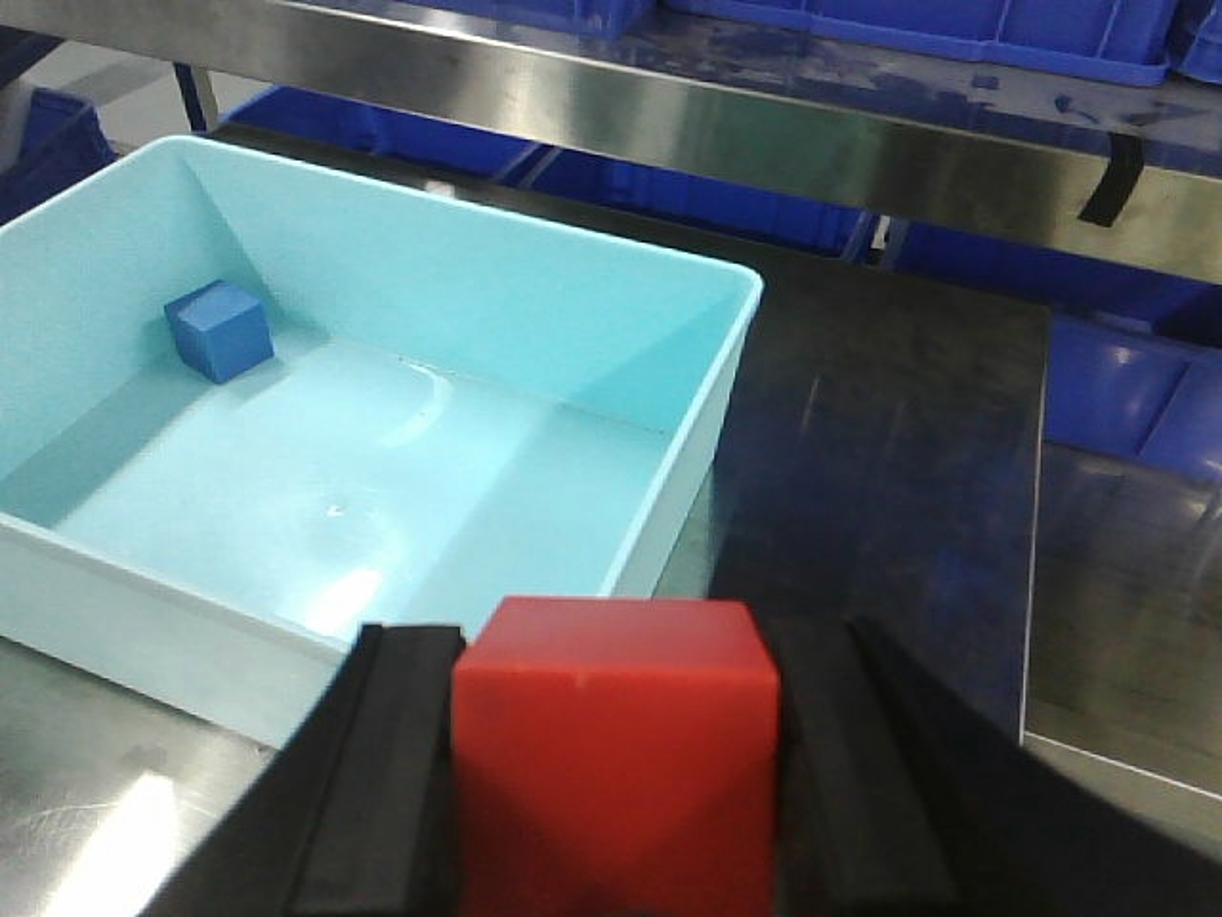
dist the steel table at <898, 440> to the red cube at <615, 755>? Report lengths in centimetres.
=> About 41.6 cm.
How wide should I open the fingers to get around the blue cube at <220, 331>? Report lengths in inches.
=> About 2.0 in.
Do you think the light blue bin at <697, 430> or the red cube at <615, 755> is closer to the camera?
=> The red cube.
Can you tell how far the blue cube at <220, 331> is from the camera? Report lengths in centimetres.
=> About 47.7 cm.
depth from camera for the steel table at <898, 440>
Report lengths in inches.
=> About 19.1 in.
